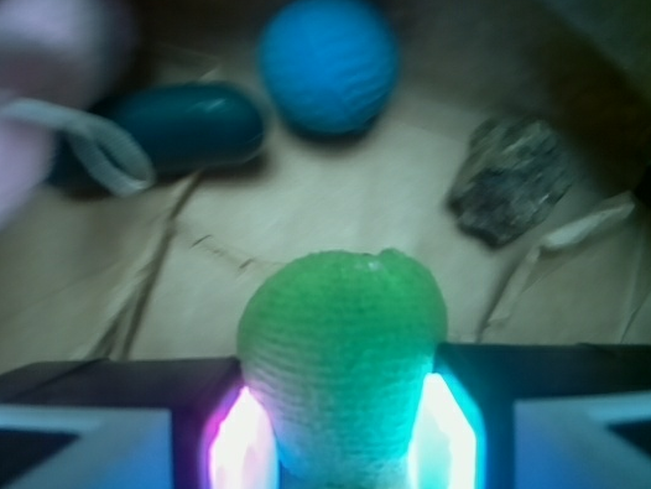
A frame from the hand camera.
The photo places the blue yarn ball at pixel (326, 62) at a depth of 10.9 cm.
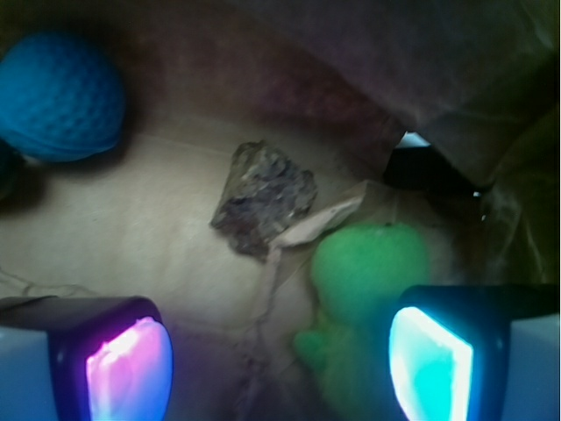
The photo places the rock at pixel (264, 196) at a depth of 8.8 cm.
